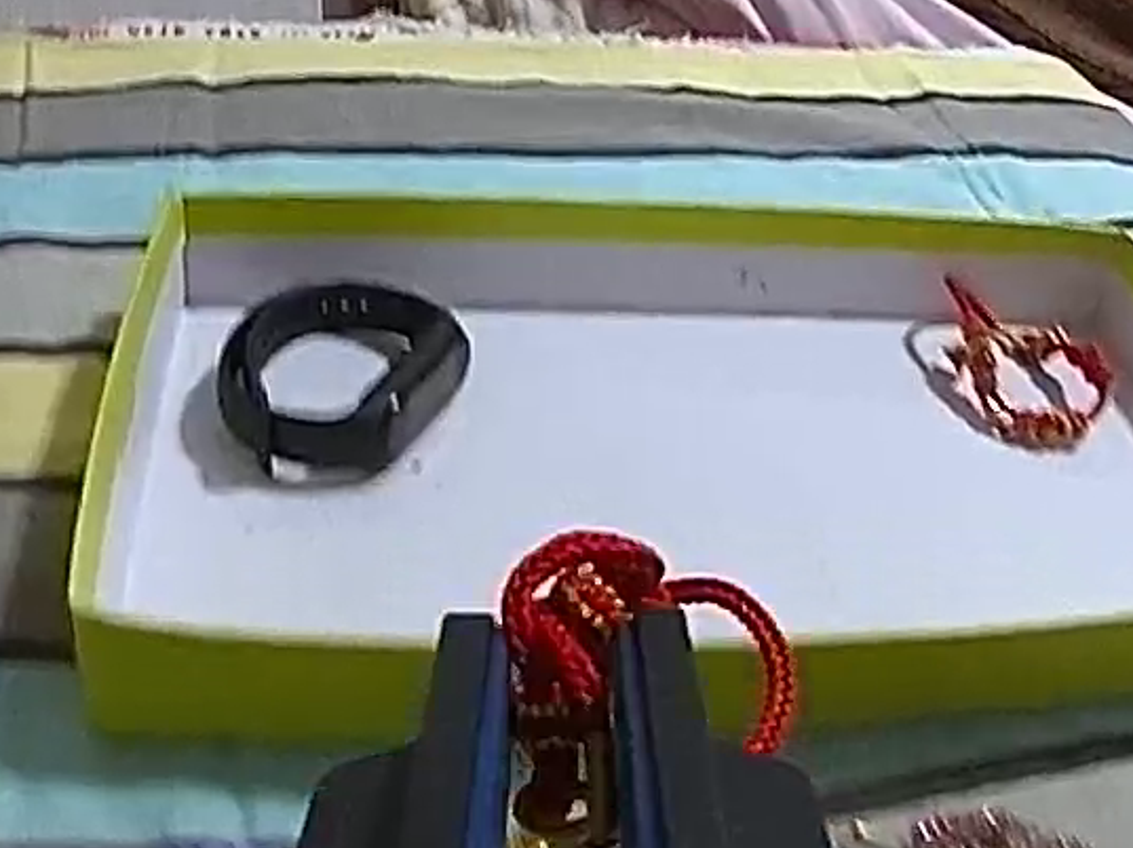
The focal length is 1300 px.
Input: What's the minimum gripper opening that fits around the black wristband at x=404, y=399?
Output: approx. 5.5 cm
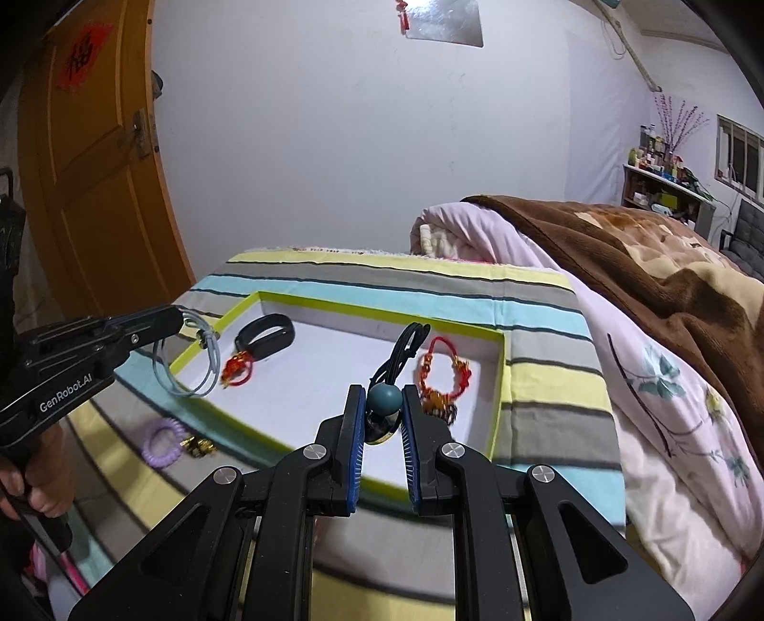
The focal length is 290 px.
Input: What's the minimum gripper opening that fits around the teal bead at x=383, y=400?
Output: approx. 1.3 cm
